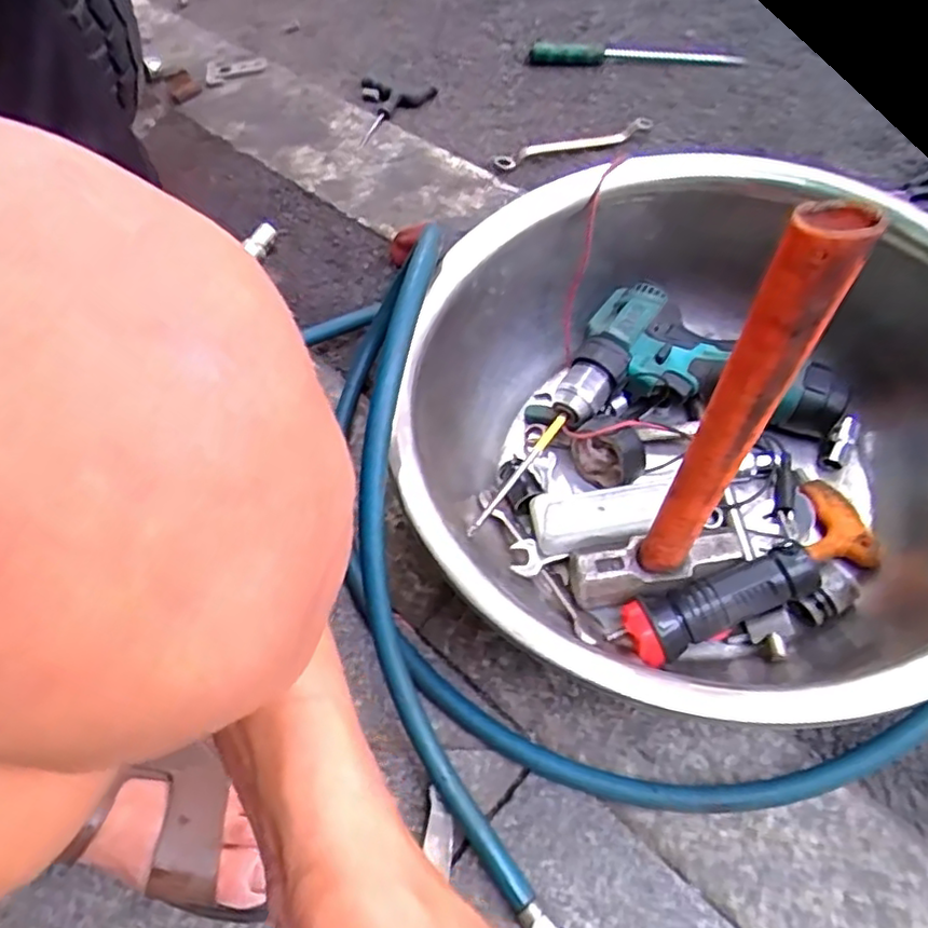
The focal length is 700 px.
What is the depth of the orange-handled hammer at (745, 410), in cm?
38.3
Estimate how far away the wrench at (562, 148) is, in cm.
81.4
